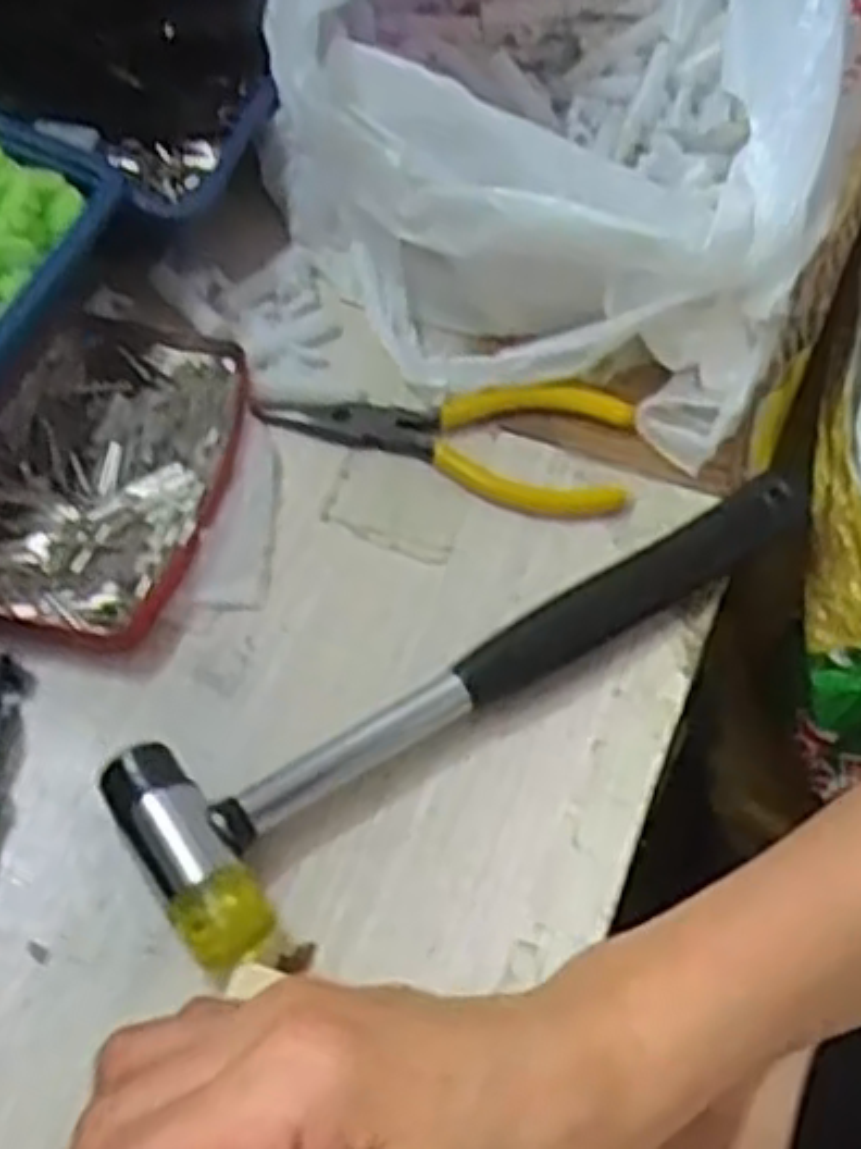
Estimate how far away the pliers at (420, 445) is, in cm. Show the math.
Edges: (253, 412), (635, 412)
Physical size across the view ≈ 12.7 cm
Size in the image = 635 − 253 = 382 px
Focal length ≈ 1340 px
Depth = focal length × physical size ÷ size in the image = 1340 × 12.7 ÷ 382 = 44.5 cm
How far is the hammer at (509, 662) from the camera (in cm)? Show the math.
Edges: (110, 816), (804, 516)
Physical size across the view ≈ 22.4 cm
Size in the image = √((804 − 110)² + (816 − 516)²) = 756 px
Depth = focal length × physical size ÷ size in the image = 1340 × 22.4 ÷ 756 = 39.7 cm
